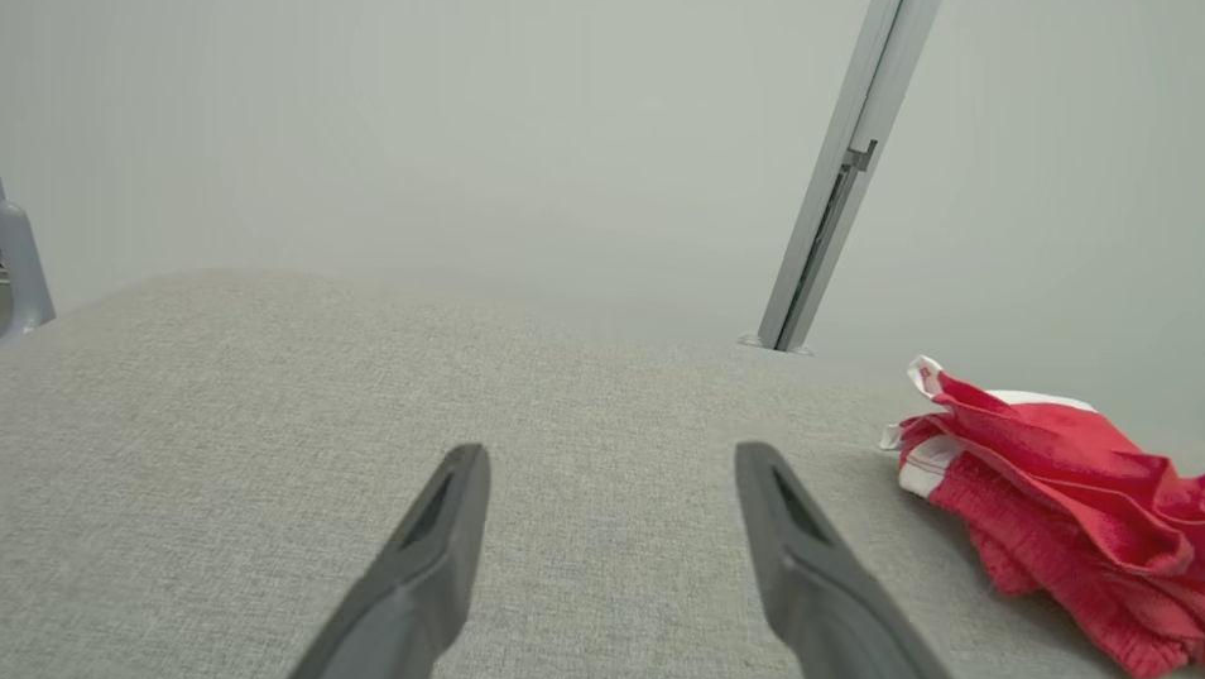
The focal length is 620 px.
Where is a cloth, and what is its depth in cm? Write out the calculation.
Position in the image: (1185, 577)
Edge pixels: (1088, 635), (1170, 464)
Size in the image = √((1170 − 1088)² + (635 − 464)²) = 190 px
Real size ≈ 7.5 cm
Distance from the camera = focal length × real size ÷ size in the image = 620 × 7.5 ÷ 190 = 24.5 cm
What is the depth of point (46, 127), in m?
0.706
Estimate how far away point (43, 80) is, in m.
0.679
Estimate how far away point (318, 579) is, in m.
0.215
